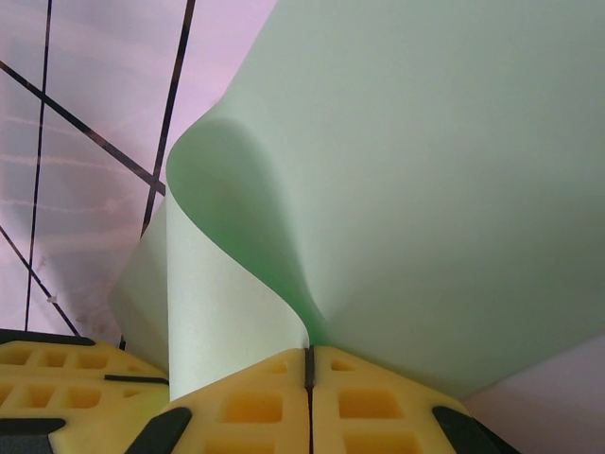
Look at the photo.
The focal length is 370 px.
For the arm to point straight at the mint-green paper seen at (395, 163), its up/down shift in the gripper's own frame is 5.0 cm up.
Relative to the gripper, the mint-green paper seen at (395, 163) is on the right.
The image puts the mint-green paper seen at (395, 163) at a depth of 7.8 cm.
